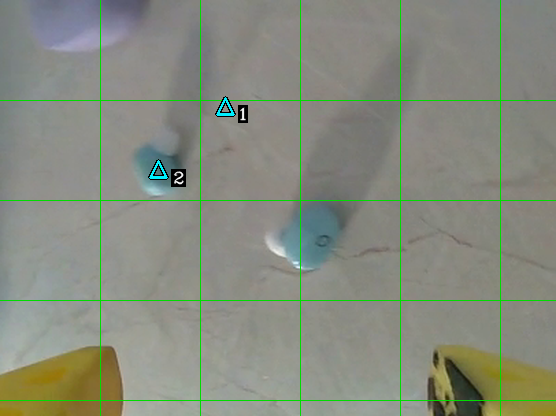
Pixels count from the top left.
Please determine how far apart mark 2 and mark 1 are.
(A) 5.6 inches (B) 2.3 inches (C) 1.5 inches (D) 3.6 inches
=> C
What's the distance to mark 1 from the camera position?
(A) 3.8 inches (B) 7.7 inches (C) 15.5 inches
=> B
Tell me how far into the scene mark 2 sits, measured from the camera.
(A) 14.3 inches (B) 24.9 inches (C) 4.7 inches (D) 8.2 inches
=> D
